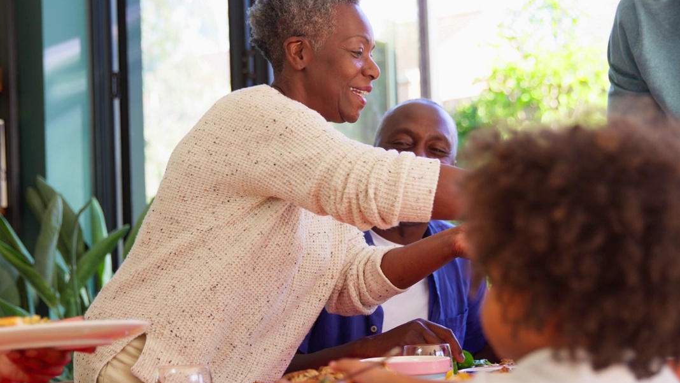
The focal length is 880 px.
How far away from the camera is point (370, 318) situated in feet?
7.33

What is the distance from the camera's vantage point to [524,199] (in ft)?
2.36

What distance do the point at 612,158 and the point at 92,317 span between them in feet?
4.08

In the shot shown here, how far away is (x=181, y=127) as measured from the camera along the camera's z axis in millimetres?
4365

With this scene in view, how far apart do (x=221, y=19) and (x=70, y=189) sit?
3.81ft

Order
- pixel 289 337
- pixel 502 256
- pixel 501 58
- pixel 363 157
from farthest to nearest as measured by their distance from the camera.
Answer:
pixel 501 58 → pixel 289 337 → pixel 363 157 → pixel 502 256

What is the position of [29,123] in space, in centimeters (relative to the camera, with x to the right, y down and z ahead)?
(-153, -34, 430)

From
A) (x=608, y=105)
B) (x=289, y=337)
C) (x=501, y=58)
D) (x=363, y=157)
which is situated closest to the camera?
(x=363, y=157)

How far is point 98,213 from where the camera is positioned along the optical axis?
3998 mm

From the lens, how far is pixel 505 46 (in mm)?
3982

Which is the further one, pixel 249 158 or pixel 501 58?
pixel 501 58

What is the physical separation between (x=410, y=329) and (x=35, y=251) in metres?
2.47

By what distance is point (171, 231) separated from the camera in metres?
1.67

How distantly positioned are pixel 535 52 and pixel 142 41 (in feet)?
6.41

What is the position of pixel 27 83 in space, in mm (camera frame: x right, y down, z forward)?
(-1539, -533, 4303)

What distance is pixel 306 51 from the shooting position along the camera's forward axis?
1890 mm

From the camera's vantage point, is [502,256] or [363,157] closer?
[502,256]

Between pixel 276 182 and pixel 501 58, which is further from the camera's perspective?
pixel 501 58

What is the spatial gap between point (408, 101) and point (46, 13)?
239 cm

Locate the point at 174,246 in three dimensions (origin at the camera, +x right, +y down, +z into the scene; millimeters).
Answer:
(-311, 104, 1644)

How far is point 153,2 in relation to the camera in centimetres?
446

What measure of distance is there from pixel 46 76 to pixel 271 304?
9.61 ft

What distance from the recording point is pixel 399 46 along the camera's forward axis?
3.39 m
